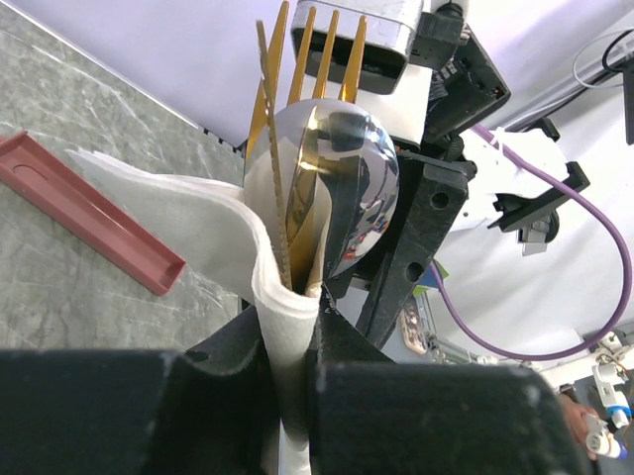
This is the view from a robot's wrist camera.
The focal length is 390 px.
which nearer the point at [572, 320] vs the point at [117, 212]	the point at [117, 212]
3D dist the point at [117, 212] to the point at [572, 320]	184.2 cm
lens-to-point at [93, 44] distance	54.3 cm
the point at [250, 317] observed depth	10.2 cm
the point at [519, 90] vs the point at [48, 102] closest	the point at [48, 102]
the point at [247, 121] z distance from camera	67.0 cm
